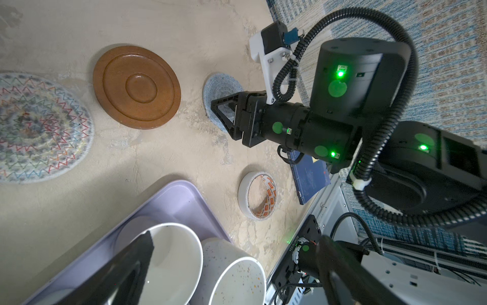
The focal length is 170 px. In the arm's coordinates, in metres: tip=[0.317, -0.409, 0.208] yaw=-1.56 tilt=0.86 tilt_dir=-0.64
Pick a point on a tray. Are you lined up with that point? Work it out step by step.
Tray: at (178, 203)
Going straight down, the gripper lands at: (156, 206)
Error right in the picture ≈ 0.032 m
Error up in the picture ≈ 0.002 m
Picture right, in the arm's axes = (cos(yaw), sin(yaw)) = (cos(-1.56), sin(-1.56)) = (0.011, -1.000)
Picture up, in the arm's axes = (-sin(yaw), cos(yaw)) = (1.000, 0.011)
Move = error right · picture right + error up · picture up = 0.032 · (0.011, -1.000) + 0.002 · (1.000, 0.011) = (0.002, -0.032) m
Target = tip + move = (0.317, -0.409) + (0.002, -0.032) = (0.319, -0.441) m
Length of the move = √(0.002² + (-0.032)²) = 0.032 m
Lined up (within 0.02 m)? 0.032 ≥ 0.02, so no
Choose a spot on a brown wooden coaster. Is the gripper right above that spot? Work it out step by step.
Brown wooden coaster: at (136, 84)
Going straight down, the gripper lands at: (156, 206)
Error right in the picture ≈ -0.040 m
Error up in the picture ≈ 0.159 m
Picture right, in the arm's axes = (cos(yaw), sin(yaw)) = (cos(-1.56), sin(-1.56)) = (0.011, -1.000)
Picture up, in the arm's axes = (-sin(yaw), cos(yaw)) = (1.000, 0.011)
Move = error right · picture right + error up · picture up = -0.040 · (0.011, -1.000) + 0.159 · (1.000, 0.011) = (0.159, 0.042) m
Target = tip + move = (0.317, -0.409) + (0.159, 0.042) = (0.476, -0.367) m
Length of the move = √(0.159² + 0.042²) = 0.164 m
Lined up (within 0.02 m)? 0.164 ≥ 0.02, so no
